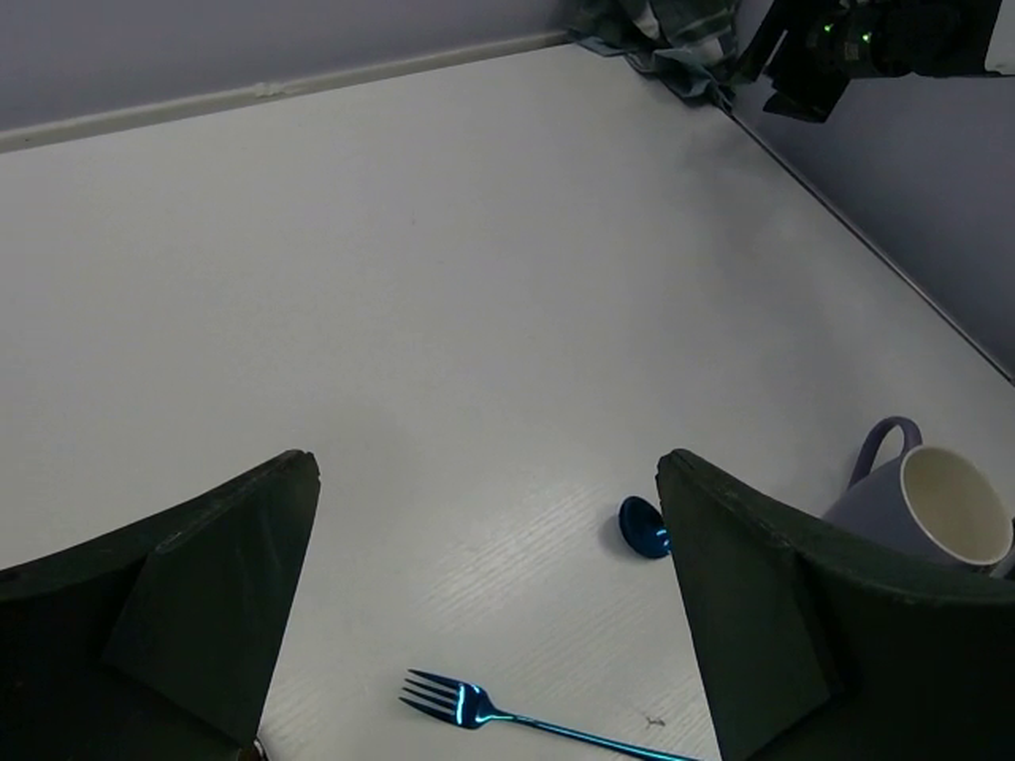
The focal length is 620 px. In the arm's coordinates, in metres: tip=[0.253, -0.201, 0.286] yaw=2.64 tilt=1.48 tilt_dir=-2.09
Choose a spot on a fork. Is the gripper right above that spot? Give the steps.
Fork: pixel (460, 704)
Going straight down, the gripper lands at: (409, 663)
Gap right in the image ≈ 0.032 m
Gap up in the image ≈ -0.023 m
Image right, in the arm's axes = (cos(yaw), sin(yaw)) = (cos(2.64), sin(2.64)) = (-0.877, 0.481)
Image up, in the arm's axes = (-sin(yaw), cos(yaw)) = (-0.481, -0.877)
Move = gap right · image right + gap up · image up = 0.032 · (-0.877, 0.481) + (-0.023) · (-0.481, -0.877) = (-0.017, 0.036) m
Goal = tip + move = (0.253, -0.201) + (-0.017, 0.036) = (0.236, -0.165) m
Length of the move = √((-0.017)² + 0.036²) = 0.040 m
Lined up (within 0.02 m)? 0.040 ≥ 0.02, so no
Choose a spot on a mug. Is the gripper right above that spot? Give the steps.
Mug: pixel (914, 519)
Going straight down, the gripper lands at: (409, 663)
Gap right in the image ≈ 0.302 m
Gap up in the image ≈ 0.075 m
Image right, in the arm's axes = (cos(yaw), sin(yaw)) = (cos(2.64), sin(2.64)) = (-0.877, 0.481)
Image up, in the arm's axes = (-sin(yaw), cos(yaw)) = (-0.481, -0.877)
Move = gap right · image right + gap up · image up = 0.302 · (-0.877, 0.481) + 0.075 · (-0.481, -0.877) = (-0.301, 0.079) m
Goal = tip + move = (0.253, -0.201) + (-0.301, 0.079) = (-0.048, -0.122) m
Length of the move = √((-0.301)² + 0.079²) = 0.311 m
Lined up (within 0.02 m)? 0.311 ≥ 0.02, so no
